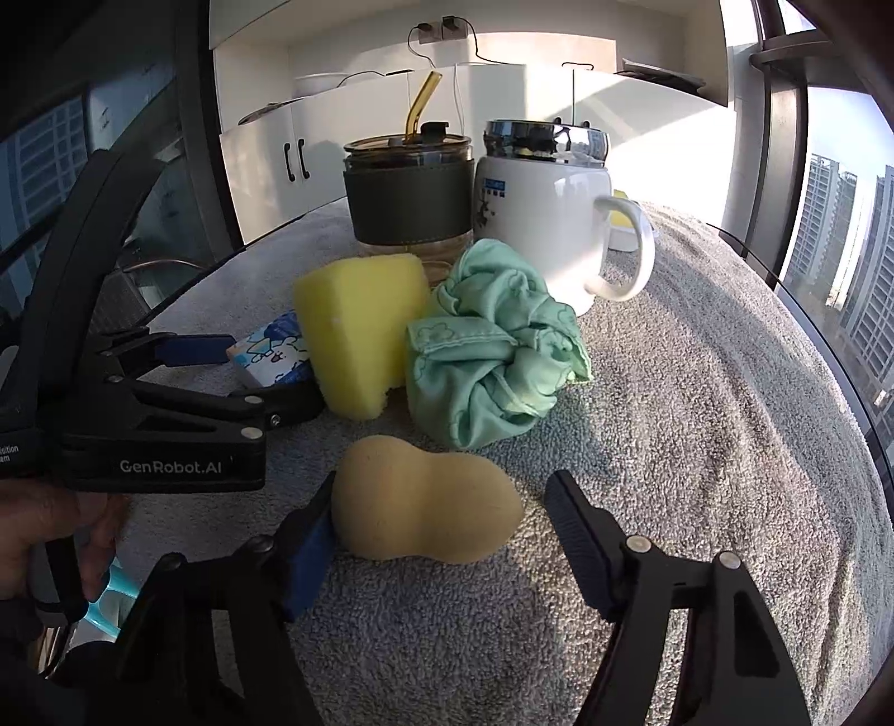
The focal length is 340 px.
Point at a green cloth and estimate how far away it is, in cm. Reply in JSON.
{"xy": [491, 351], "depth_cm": 11.9}
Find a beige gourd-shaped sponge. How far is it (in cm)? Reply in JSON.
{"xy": [402, 500], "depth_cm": 8.7}
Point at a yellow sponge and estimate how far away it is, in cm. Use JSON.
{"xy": [355, 306], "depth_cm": 11.9}
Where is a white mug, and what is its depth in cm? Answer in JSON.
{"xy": [547, 210], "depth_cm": 15.8}
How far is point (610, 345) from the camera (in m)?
0.19
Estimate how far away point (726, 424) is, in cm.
13.4
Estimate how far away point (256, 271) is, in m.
0.31
